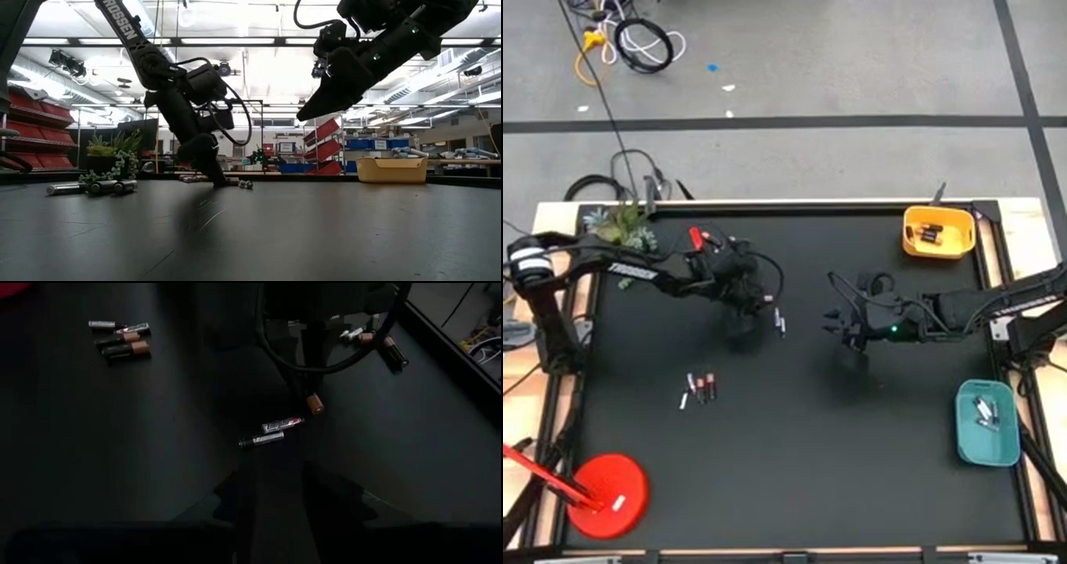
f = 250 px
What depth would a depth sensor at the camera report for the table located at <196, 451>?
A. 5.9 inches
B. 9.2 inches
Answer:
B
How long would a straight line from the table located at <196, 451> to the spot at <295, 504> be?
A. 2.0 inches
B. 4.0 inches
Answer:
B
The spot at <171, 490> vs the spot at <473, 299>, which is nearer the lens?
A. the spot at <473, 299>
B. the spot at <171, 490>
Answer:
B
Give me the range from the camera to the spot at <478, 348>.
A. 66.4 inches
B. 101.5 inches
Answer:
A
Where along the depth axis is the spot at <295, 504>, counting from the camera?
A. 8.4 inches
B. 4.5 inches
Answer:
A
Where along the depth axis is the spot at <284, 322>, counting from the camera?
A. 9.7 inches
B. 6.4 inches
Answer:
A
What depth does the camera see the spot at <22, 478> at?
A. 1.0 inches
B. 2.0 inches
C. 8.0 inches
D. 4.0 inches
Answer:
C
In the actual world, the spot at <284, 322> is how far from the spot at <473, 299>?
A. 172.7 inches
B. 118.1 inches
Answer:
B
